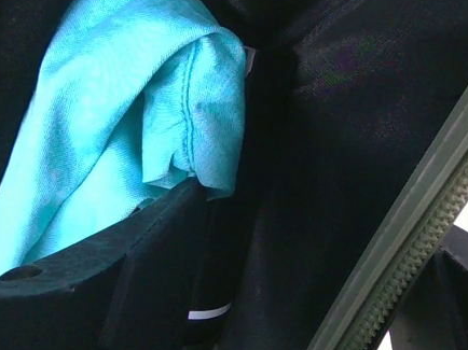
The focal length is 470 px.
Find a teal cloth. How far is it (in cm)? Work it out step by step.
Pixel: (111, 121)
Opposite edges: (31, 101), (235, 176)
Size in pixels = √((235 − 31)² + (176 − 101)²) = 217 px
Physical size ≈ 6.1 cm
Distance from the camera = focal length × physical size ÷ size in pixels = 470 × 6.1 ÷ 217 = 13.2 cm
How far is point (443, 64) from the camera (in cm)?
9.1
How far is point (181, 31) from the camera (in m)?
0.126
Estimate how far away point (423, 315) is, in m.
0.087
